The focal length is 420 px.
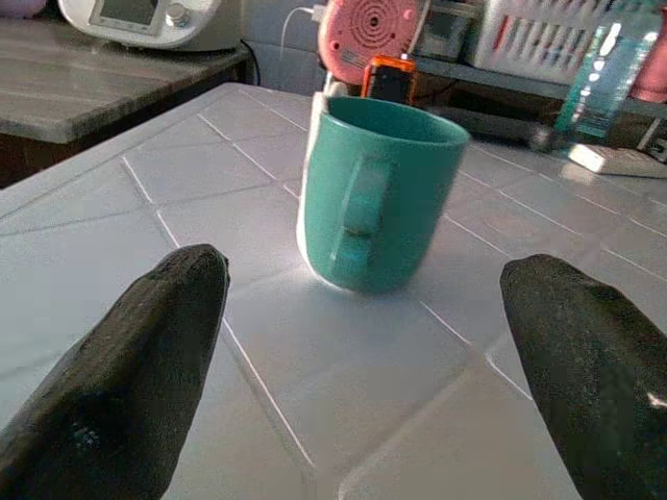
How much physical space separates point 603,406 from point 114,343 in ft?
0.25

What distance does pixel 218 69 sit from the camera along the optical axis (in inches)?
30.18

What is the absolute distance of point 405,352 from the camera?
20.8cm

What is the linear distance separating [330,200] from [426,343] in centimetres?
8.9

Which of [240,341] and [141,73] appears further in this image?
[141,73]

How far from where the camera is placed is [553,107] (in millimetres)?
667

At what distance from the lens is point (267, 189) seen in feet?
1.14

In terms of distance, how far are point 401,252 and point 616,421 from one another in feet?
0.51

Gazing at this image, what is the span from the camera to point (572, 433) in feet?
0.24

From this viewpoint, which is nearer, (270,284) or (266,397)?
(266,397)

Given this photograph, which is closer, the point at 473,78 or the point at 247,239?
the point at 247,239

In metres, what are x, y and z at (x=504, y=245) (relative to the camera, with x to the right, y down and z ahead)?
(0.133, 0.002, 0.329)

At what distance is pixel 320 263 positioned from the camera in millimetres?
232

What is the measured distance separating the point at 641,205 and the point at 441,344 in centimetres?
40.3

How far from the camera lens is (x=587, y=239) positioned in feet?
1.20

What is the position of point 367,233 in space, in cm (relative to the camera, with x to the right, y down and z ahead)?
(1.4, -0.4, 18.2)

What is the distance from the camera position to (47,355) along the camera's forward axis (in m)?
0.17

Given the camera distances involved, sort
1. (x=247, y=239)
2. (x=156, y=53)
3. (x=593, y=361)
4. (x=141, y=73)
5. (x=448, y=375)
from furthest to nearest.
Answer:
(x=156, y=53)
(x=141, y=73)
(x=247, y=239)
(x=448, y=375)
(x=593, y=361)

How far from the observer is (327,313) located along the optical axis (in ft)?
0.73

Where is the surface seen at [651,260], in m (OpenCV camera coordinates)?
(0.265, 0.016, 0.350)

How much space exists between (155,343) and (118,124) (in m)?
0.49

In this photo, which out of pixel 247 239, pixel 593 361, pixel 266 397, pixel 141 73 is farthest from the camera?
pixel 141 73

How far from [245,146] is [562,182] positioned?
371 millimetres
